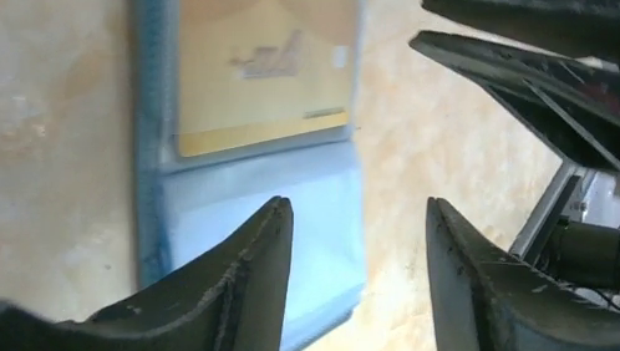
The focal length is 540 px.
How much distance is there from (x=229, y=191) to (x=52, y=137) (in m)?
0.05

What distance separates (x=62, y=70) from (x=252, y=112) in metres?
0.06

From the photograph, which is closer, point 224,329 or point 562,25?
point 224,329

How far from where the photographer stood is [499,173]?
393 millimetres

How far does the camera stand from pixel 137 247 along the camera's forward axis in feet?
0.53

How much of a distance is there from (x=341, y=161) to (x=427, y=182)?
0.10 m

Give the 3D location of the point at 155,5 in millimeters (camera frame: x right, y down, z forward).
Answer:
(-41, -45, 143)

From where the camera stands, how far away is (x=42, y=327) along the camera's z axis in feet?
0.14

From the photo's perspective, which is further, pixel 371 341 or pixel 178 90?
pixel 371 341

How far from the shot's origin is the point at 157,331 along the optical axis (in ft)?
0.20

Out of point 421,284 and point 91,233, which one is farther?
point 421,284

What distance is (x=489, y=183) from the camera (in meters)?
0.38

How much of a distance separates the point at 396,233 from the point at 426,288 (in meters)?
0.06

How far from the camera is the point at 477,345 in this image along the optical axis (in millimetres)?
89

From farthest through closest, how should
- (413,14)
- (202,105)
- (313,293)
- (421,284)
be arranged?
(421,284)
(413,14)
(313,293)
(202,105)

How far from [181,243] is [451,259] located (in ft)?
0.27

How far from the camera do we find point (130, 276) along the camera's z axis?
160 mm

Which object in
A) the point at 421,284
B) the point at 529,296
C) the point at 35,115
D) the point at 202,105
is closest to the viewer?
the point at 529,296

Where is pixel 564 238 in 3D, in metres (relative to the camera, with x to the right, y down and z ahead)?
(0.242, 0.060, 0.495)

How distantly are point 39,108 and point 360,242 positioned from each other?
139mm

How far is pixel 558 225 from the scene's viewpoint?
1.649ft

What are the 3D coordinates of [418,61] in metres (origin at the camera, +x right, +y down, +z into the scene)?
(0.057, -0.059, 0.274)

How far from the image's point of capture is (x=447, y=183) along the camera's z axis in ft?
1.06
